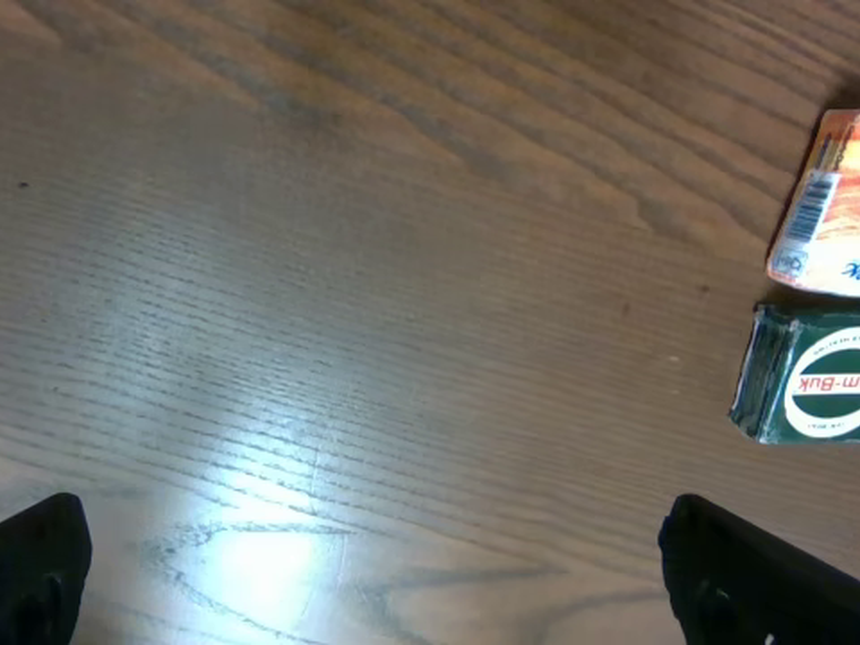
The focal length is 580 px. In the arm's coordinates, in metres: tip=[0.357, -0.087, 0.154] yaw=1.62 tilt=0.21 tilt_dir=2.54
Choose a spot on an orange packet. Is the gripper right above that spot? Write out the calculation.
Orange packet: at (859, 226)
Where the gripper would land: (318, 292)
Offset right in the image ≈ 0.221 m
Offset up in the image ≈ 0.033 m
Image right, in the arm's axes = (cos(yaw), sin(yaw)) = (cos(1.62), sin(1.62)) = (-0.049, 0.999)
Image up, in the arm's axes = (-sin(yaw), cos(yaw)) = (-0.999, -0.049)
Move = offset right × image right + offset up × image up = 0.221 × (-0.049, 0.999) + 0.033 × (-0.999, -0.049) = (-0.044, 0.219) m
Goal = tip + move = (0.357, -0.087) + (-0.044, 0.219) = (0.313, 0.132) m
Length of the move = √((-0.044)² + 0.219²) = 0.223 m
Lined up (within 0.02 m)? 0.223 ≥ 0.02, so no
